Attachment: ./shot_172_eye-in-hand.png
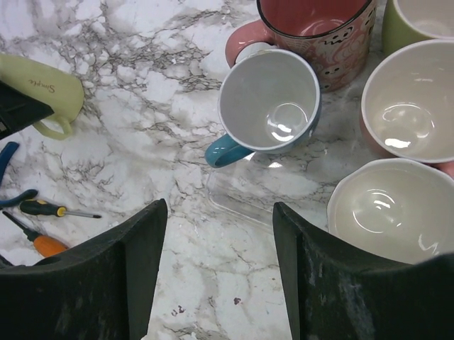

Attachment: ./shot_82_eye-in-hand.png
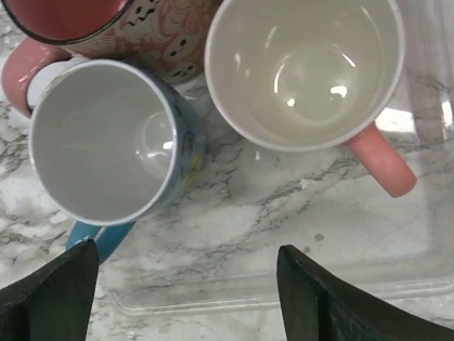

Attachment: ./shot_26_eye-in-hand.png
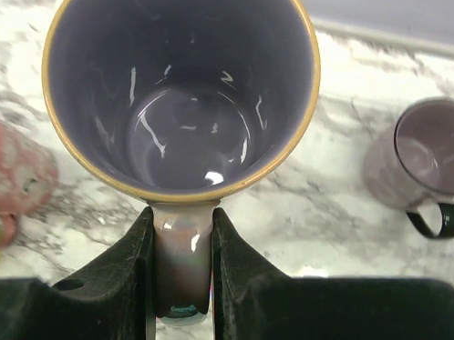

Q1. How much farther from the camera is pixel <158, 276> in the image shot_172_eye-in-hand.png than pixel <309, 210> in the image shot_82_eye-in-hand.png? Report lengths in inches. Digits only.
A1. 3.2

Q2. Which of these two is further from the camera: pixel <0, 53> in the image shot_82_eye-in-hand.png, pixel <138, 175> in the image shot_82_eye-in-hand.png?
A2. pixel <0, 53> in the image shot_82_eye-in-hand.png

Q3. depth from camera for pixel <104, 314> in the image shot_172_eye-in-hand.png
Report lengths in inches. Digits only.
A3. 3.0

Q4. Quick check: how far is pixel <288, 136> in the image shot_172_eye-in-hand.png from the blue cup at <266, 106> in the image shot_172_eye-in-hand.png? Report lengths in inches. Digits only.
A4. 1.6

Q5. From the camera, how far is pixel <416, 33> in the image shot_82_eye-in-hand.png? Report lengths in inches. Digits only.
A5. 10.6

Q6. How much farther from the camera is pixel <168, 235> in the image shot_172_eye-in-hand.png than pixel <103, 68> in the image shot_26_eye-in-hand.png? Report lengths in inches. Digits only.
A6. 9.2

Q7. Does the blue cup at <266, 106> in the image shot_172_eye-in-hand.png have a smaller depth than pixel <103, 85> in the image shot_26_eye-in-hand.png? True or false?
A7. false

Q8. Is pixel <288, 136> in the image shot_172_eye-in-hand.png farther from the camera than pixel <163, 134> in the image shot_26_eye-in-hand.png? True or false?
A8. true

